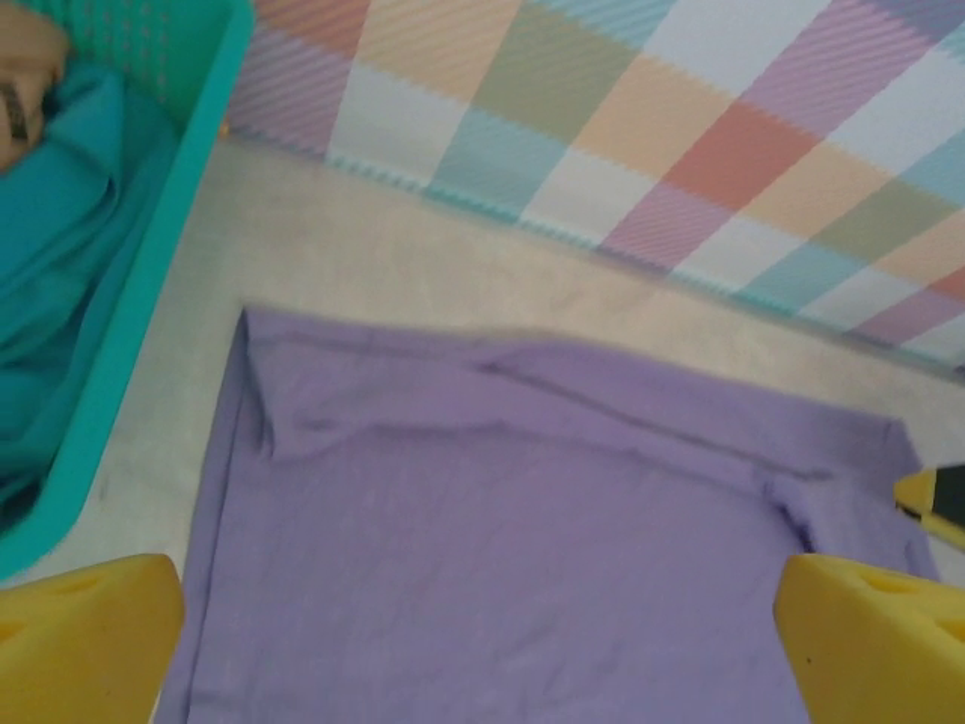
Which way is the basket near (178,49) from the hand, and how far along each of the hand's axes? A rough figure will do.
Answer:
Left 18 centimeters / up 9 centimeters / forward 35 centimeters
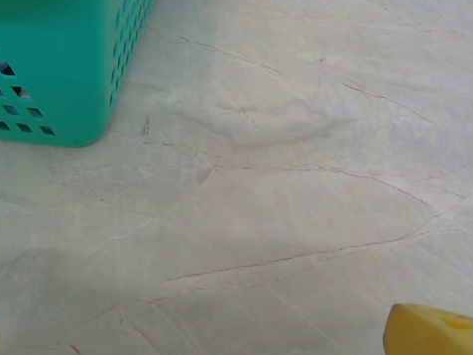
Which way is the teal basket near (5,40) from the hand, and how far along each of the hand's axes? A rough figure will do.
Answer:
Left 6 centimeters / up 6 centimeters / forward 6 centimeters
